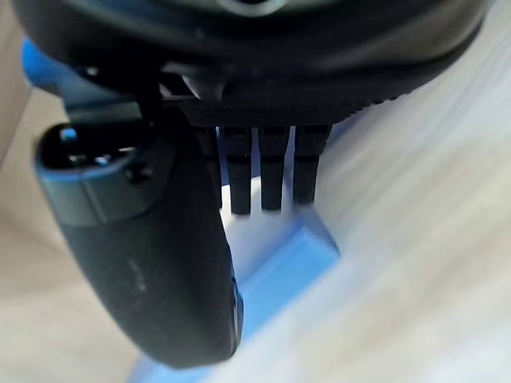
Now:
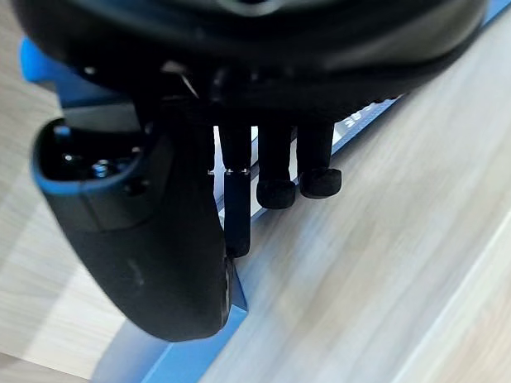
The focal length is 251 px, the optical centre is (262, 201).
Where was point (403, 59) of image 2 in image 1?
on the gripper
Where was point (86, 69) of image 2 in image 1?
on the gripper
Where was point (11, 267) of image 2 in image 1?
hidden
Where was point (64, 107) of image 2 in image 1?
on the gripper
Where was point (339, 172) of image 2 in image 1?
moved
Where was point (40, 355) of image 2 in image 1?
hidden
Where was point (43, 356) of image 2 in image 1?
hidden
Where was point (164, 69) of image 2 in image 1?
on the gripper
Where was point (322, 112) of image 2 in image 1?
on the gripper
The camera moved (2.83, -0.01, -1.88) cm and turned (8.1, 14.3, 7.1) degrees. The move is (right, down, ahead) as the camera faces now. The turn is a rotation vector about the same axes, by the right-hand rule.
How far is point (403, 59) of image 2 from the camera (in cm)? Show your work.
Same point in image 1: it moves with the camera, so can't triangulate
Estimated depth ≈ 4.8 cm
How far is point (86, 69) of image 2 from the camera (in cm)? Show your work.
Same point in image 1: it moves with the camera, so can't triangulate
Estimated depth ≈ 4.2 cm
